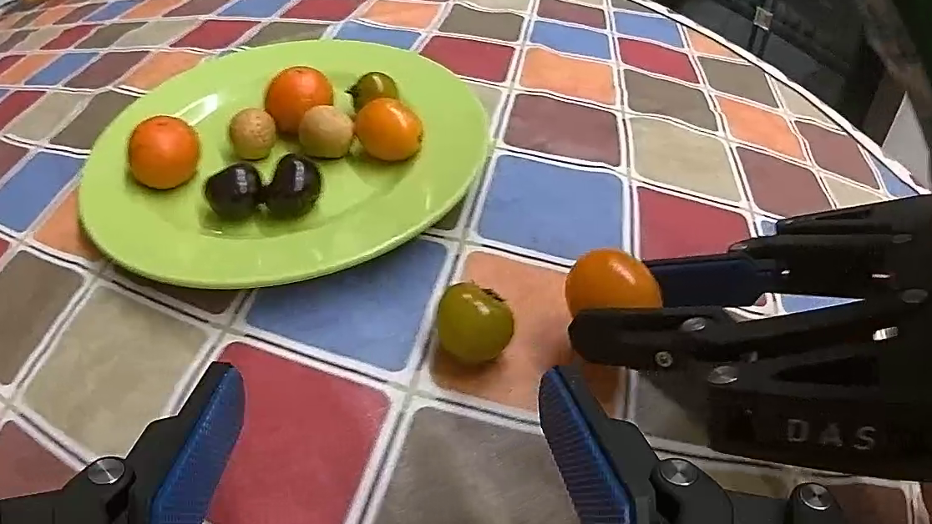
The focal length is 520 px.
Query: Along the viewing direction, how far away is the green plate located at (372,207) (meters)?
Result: ~0.224 meters
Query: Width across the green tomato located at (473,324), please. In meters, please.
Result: ~0.027 meters
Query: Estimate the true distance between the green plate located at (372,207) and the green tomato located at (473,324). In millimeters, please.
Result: ~79 millimeters
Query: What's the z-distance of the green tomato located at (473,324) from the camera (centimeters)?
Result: ~16.8 centimeters
